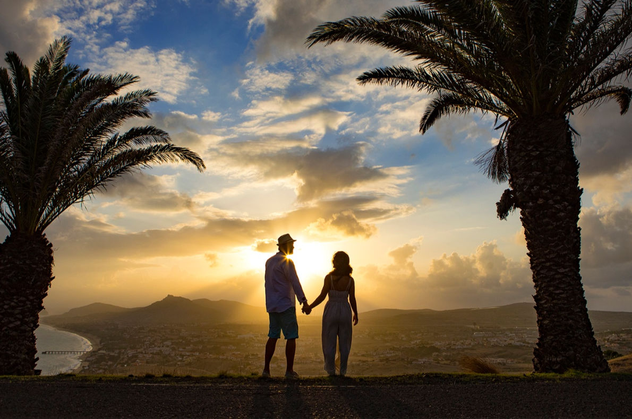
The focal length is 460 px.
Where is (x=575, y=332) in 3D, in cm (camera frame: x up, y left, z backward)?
(-243, -511, -898)

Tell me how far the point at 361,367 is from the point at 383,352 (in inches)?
419

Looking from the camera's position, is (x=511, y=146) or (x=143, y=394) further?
(x=511, y=146)

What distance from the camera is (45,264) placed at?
12.3 metres

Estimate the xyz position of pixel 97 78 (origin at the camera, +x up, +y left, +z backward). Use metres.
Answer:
(3.80, 6.33, -13.28)

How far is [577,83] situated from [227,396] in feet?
30.6

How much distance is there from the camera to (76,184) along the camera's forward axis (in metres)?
12.6

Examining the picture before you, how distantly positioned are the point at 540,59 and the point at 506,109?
1.59 m

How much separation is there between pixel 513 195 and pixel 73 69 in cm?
1284

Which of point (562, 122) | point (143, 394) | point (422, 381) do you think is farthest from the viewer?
point (562, 122)

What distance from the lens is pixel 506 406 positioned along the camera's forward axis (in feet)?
16.8

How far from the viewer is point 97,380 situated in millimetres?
7285

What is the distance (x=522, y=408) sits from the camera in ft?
16.5

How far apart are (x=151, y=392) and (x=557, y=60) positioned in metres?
9.80

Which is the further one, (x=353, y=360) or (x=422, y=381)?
(x=353, y=360)

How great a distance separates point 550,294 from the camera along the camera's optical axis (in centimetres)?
932

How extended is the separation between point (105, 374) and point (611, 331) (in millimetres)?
50603

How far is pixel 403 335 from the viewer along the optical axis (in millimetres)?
55500

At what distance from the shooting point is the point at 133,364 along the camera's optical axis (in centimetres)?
2791

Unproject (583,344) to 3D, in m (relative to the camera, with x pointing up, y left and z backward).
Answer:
(-2.63, -5.22, -8.91)

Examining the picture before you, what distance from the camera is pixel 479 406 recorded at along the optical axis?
5082 mm

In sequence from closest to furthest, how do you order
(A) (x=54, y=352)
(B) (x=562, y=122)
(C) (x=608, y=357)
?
1. (B) (x=562, y=122)
2. (C) (x=608, y=357)
3. (A) (x=54, y=352)

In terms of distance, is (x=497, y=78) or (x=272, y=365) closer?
(x=497, y=78)
